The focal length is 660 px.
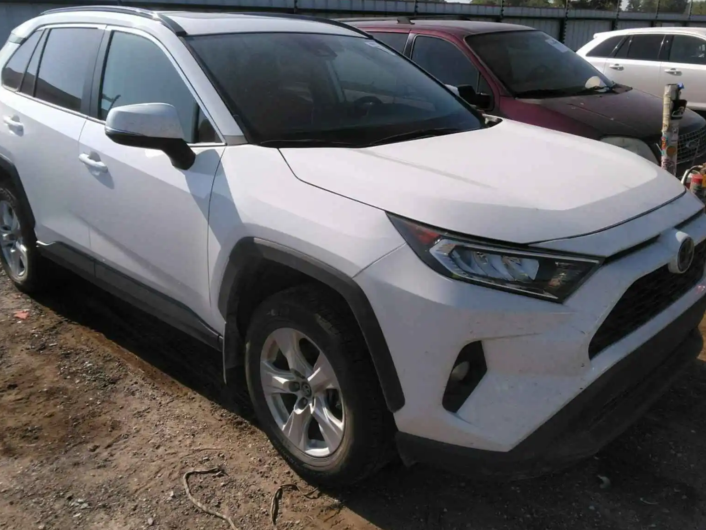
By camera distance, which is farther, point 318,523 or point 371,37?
point 371,37

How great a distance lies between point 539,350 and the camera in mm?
2111

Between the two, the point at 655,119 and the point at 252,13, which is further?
the point at 655,119

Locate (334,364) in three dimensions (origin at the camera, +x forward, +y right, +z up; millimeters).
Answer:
(2407, -66, -358)

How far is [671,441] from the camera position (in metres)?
3.05

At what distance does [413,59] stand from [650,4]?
77.2 metres

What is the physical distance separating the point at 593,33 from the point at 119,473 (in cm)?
2123

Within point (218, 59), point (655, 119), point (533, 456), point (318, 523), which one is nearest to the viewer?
point (533, 456)

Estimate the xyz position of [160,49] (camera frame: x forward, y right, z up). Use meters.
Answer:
(3.19, -0.92, 1.03)

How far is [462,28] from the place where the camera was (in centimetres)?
630

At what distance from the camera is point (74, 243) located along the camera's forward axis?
3.80 metres

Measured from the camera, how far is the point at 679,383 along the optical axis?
354 cm

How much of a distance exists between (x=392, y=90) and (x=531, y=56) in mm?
3405

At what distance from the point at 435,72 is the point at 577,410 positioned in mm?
4715

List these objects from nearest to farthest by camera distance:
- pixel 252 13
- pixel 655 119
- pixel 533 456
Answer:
pixel 533 456
pixel 252 13
pixel 655 119

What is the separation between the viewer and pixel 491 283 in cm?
211

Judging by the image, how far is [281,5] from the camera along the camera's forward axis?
13.0m

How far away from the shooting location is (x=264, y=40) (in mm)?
3368

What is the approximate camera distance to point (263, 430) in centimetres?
298

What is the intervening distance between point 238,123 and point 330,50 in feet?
3.27

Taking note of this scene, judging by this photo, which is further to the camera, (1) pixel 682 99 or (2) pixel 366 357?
(1) pixel 682 99

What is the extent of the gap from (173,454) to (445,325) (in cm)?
159

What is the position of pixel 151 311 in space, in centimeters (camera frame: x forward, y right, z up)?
(338, -101, -23)
